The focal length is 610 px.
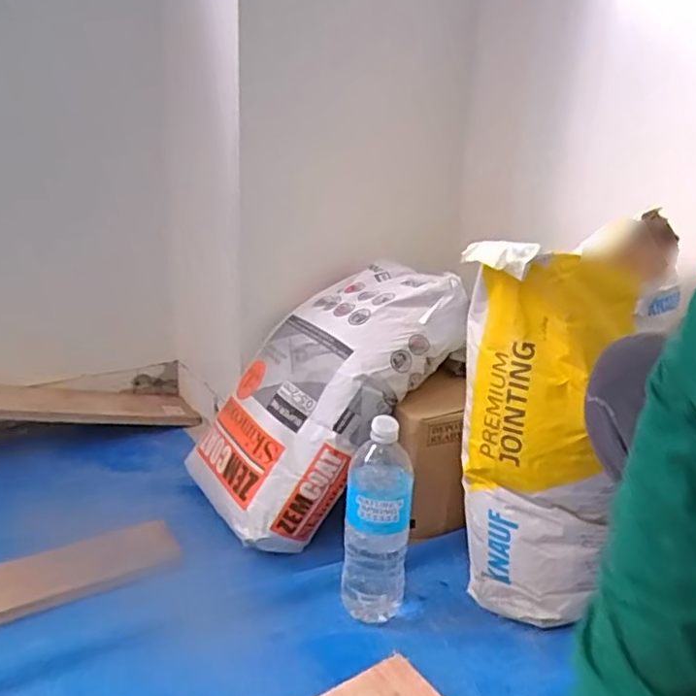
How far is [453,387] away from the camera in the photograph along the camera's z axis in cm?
93.4

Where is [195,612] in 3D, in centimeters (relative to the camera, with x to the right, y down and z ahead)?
(-18.6, 32.2, 74.7)

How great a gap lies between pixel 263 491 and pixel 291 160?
1.489ft

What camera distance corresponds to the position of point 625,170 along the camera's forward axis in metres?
1.092

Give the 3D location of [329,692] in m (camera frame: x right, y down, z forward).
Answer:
(-0.019, 0.358, 0.638)

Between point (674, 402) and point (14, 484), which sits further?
point (14, 484)

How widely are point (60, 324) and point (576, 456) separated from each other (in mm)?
874

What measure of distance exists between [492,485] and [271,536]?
30.5cm

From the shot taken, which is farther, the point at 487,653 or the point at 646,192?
the point at 646,192

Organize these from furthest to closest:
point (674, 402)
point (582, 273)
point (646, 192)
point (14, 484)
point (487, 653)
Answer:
point (646, 192)
point (14, 484)
point (487, 653)
point (582, 273)
point (674, 402)

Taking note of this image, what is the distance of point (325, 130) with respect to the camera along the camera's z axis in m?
0.794

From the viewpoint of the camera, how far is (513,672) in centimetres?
69.5

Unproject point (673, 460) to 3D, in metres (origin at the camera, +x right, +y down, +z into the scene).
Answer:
(0.195, 0.067, 0.368)

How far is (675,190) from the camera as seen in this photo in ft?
3.706

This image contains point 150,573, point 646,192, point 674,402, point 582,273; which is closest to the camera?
point 674,402

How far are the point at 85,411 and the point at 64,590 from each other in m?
0.434

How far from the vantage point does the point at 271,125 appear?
738 millimetres

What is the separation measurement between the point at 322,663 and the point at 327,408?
12.29 inches

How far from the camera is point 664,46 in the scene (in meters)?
1.005

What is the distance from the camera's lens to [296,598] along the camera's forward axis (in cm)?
77.3

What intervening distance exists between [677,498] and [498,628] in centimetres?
47.0

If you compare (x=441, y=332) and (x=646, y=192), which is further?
(x=646, y=192)

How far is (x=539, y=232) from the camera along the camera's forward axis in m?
1.119
